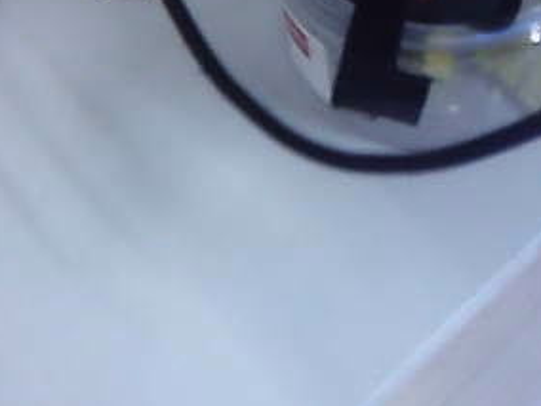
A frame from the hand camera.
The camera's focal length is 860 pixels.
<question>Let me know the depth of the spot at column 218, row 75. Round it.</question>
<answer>28 cm.</answer>
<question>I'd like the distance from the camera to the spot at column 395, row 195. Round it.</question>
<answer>About 26 cm.</answer>
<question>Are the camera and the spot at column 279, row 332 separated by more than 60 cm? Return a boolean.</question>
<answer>False</answer>
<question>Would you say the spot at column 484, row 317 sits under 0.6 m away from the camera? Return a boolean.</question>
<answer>True</answer>
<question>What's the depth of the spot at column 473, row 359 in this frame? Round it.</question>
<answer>Estimated at 30 cm.</answer>
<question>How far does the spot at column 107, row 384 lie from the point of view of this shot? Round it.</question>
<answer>It's roughly 25 cm from the lens.</answer>
